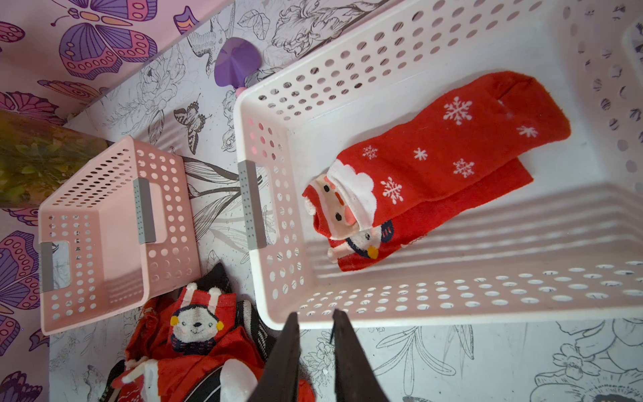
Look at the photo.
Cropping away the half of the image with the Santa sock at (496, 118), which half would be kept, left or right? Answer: Left
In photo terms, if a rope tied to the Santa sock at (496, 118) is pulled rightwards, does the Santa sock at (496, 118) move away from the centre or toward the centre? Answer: Away from the centre
